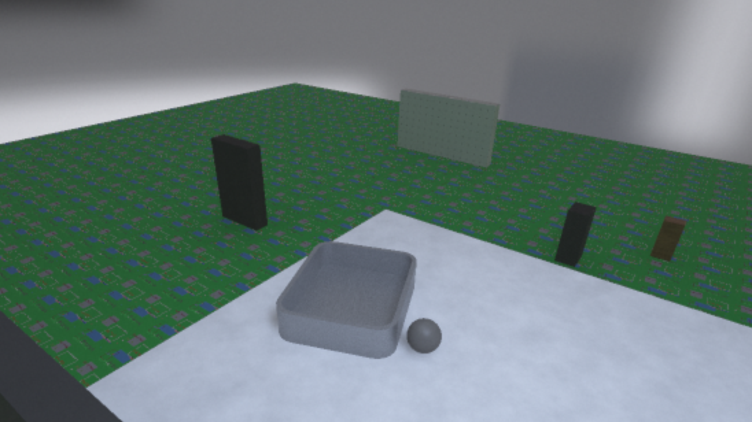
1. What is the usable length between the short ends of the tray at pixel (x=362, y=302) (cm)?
~23.1 cm
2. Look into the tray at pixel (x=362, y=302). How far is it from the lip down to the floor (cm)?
~5.1 cm
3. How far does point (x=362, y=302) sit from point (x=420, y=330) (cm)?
~16.3 cm
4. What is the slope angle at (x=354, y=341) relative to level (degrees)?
~90 deg
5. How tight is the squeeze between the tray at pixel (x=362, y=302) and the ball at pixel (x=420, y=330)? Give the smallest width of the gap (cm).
~1.3 cm
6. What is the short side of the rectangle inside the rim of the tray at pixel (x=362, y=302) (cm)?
~18.9 cm
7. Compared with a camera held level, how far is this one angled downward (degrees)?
~25 deg
